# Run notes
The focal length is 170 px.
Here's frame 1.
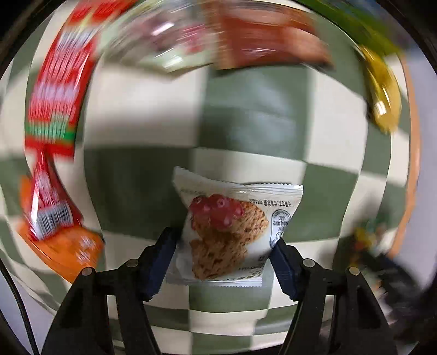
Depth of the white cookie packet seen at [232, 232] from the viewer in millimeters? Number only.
96

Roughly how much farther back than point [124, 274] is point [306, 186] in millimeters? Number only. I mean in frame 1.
44

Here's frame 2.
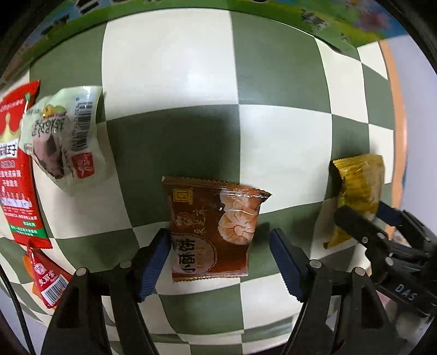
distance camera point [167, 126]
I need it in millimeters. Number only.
80

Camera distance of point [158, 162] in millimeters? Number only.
84

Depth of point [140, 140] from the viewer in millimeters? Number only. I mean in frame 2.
79

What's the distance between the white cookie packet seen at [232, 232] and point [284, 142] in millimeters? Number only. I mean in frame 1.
62

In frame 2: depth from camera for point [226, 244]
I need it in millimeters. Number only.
102

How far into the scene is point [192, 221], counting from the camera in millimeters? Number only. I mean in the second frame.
95

